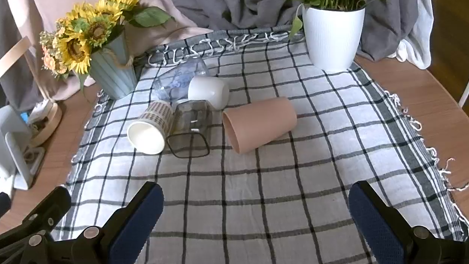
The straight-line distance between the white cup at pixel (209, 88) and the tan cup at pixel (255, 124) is 13 cm.
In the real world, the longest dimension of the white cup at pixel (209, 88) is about 8 cm.
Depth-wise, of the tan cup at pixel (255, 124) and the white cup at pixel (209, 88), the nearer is the tan cup.
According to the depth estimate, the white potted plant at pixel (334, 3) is 44 cm from the camera.
